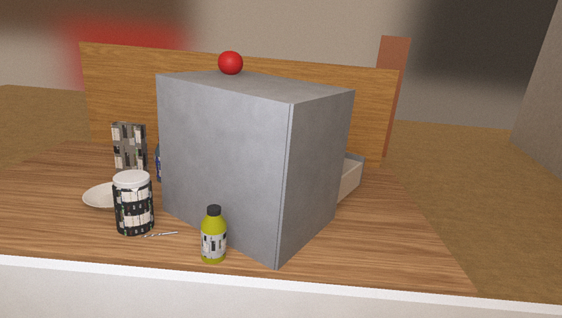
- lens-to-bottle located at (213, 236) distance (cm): 68.1
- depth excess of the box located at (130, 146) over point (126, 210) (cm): 28.8
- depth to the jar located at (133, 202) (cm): 73.7
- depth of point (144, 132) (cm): 103.7
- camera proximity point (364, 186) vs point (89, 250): point (89, 250)
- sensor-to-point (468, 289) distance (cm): 70.3
